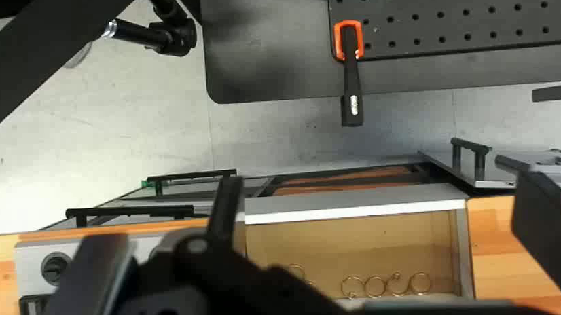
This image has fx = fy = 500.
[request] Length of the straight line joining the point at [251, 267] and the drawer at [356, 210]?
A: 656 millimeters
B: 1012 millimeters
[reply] A
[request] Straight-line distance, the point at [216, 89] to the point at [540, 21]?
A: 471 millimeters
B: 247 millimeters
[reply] A
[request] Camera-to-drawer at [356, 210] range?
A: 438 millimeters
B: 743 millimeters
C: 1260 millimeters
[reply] B
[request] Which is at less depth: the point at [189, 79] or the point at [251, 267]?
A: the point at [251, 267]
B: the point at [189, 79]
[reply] A
